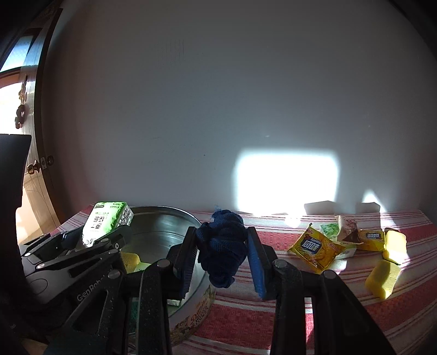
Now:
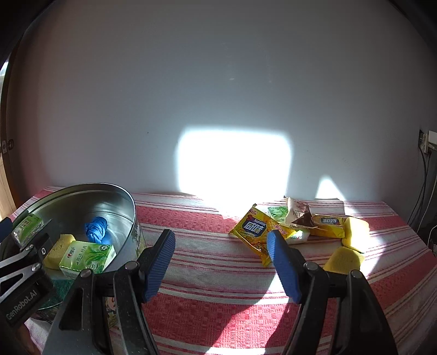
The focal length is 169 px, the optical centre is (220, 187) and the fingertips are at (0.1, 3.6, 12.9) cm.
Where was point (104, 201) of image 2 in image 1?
[164, 222]
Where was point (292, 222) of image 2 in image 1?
[343, 239]
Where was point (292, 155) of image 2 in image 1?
[339, 172]
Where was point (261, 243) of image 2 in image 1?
[317, 260]
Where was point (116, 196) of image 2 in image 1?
[177, 218]
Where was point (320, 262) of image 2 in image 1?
[363, 274]
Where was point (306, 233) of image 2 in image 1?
[353, 248]
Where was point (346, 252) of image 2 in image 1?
[385, 264]
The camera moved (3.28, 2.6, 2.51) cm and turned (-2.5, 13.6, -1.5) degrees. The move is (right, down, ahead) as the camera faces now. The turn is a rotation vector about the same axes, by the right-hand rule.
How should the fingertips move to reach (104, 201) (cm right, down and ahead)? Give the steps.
In image 1: (164, 222)
Lens distortion: large, but it mostly cancels out here
Corrected for the turn = (164, 222) rotated by (2.5, -13.6, 1.5) degrees = (114, 216)
Parallax in y = 216 - 201 = 15 px
Pixels from centre = 216 - 187 = 29 px
Depth = (focal length · move down - pixels from centre · move ahead) / parallax = (169 · 2.6 - 29 · 2.51) / 15 = (439.4 - 72.79) / 15 = 366.61 / 15 = 24.4 cm
Right of the camera ≈ -20.2 cm
Down from the camera ≈ 2.5 cm
From the fingertips = (right, down, depth) - fingertips = (-20.2, 2.5, 24.4) - (0.1, 3.6, 12.9) = (-20.3, -1.1, 11.5) cm
Between the fingers? no
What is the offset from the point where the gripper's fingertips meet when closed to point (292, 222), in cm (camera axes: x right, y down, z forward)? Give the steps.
In image 1: (343, 239)
Lens distortion: too large to triangulate
Depth by eye ≈ 21.3 cm
Right of the camera ≈ 9.9 cm
Down from the camera ≈ 4.8 cm
From the fingertips = (right, down, depth) - fingertips = (9.9, 4.8, 21.3) - (0.1, 3.6, 12.9) = (9.8, 1.2, 8.4) cm
Between the fingers? no
